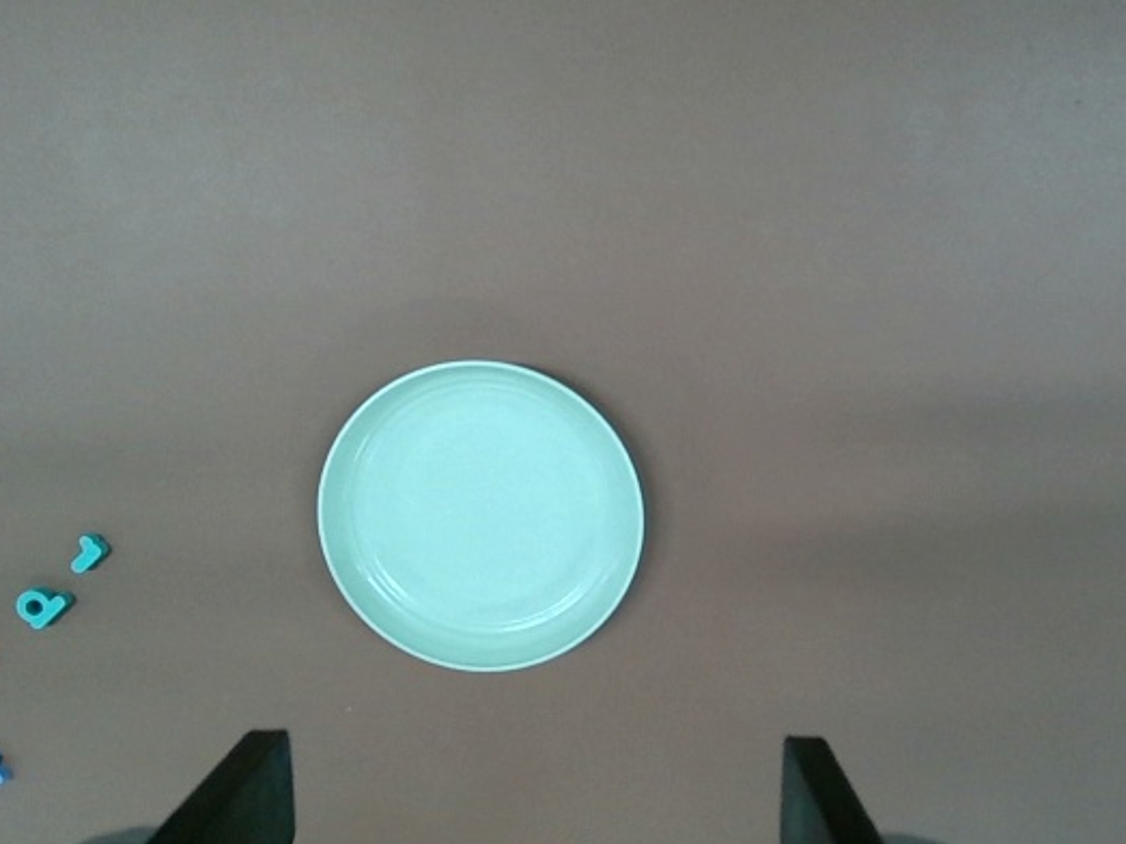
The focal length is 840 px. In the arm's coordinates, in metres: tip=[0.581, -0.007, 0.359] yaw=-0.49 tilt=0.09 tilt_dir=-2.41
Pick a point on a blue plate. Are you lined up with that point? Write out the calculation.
Blue plate: pixel (481, 496)
Spot straight below the gripper: (593, 433)
Offset right in the picture ≈ -0.072 m
Offset up in the picture ≈ -0.041 m
Picture right, in the arm's axes = (cos(yaw), sin(yaw)) = (cos(-0.49), sin(-0.49)) = (0.882, -0.471)
Picture up, in the arm's axes = (-sin(yaw), cos(yaw)) = (0.471, 0.882)
Move = offset right × picture right + offset up × picture up = -0.072 × (0.882, -0.471) + (-0.041) × (0.471, 0.882) = (-0.083, -0.002) m
Goal = tip + move = (0.581, -0.007) + (-0.083, -0.002) = (0.498, -0.009) m
Length of the move = √((-0.083)² + (-0.002)²) = 0.083 m
Lined up (within 0.02 m)? 0.083 ≥ 0.02, so no
